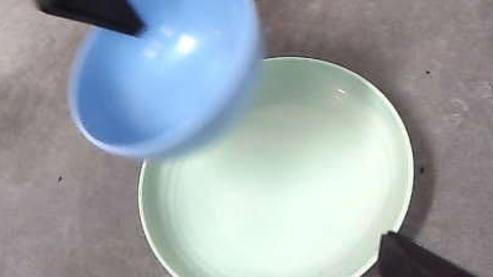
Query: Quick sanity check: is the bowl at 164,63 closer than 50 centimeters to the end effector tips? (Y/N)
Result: Y
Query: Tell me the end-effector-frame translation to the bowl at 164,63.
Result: left 0.7 centimeters; down 4.1 centimeters; forward 29.8 centimeters
